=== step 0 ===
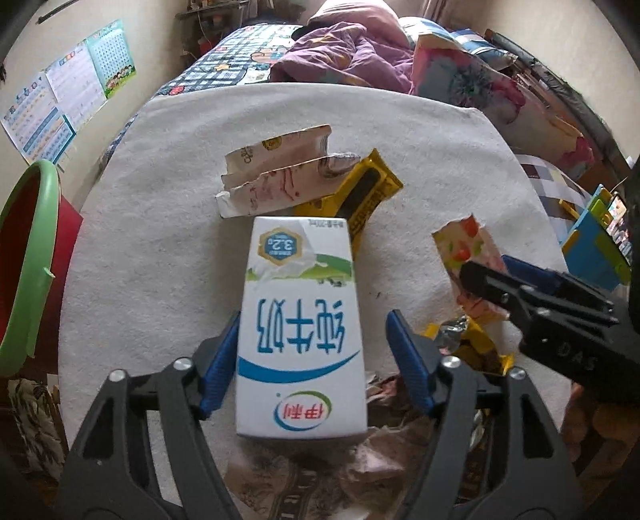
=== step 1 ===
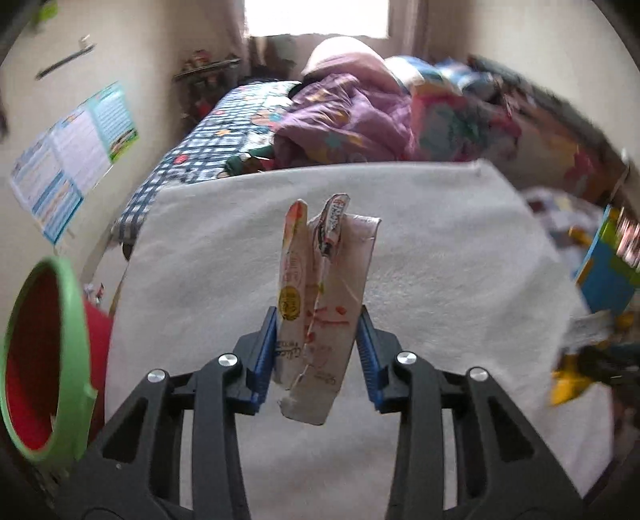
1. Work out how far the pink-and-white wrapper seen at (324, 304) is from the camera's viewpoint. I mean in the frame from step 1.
0.101 m
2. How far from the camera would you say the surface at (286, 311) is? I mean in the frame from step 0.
0.100 m
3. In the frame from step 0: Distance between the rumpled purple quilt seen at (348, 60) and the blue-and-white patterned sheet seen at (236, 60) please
0.672 m
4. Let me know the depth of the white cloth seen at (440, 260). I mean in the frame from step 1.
0.216 m
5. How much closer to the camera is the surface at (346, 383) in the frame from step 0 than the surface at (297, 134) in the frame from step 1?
0.668 m
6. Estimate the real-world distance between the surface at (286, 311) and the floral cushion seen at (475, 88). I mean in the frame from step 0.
0.765 m
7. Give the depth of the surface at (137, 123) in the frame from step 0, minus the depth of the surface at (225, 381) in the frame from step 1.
0.151 m
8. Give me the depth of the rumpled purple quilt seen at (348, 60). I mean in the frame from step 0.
0.745 m
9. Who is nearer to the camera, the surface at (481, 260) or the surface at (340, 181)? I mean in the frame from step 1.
the surface at (481, 260)
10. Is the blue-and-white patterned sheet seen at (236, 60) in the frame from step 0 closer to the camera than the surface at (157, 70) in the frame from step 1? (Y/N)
Y
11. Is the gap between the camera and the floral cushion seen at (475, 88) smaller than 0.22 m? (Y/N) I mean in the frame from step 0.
N
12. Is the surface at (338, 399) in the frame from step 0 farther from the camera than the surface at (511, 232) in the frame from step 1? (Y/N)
N
